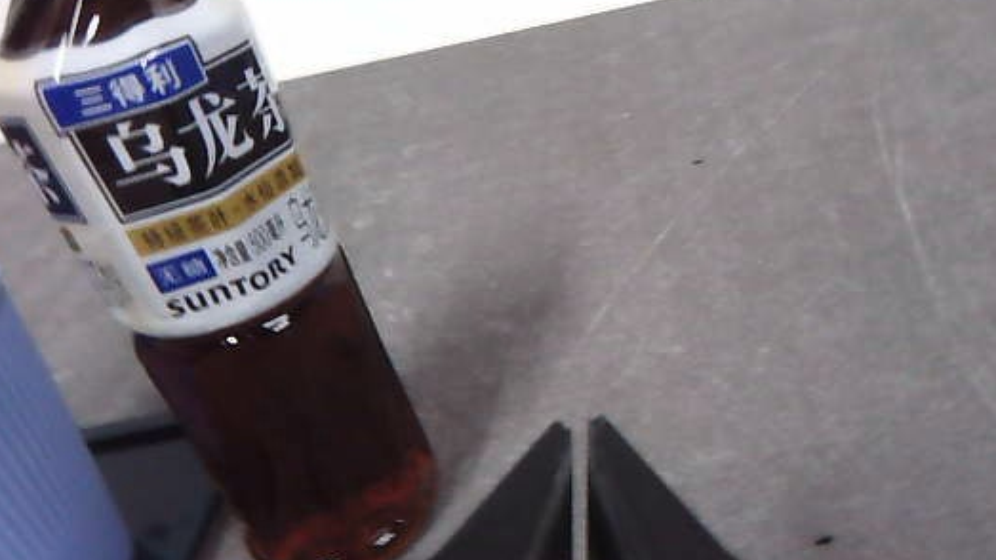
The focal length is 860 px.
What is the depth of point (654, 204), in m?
0.422
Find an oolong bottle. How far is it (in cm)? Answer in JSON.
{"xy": [218, 227], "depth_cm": 20.5}
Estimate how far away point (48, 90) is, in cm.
18.3
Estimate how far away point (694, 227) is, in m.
0.397
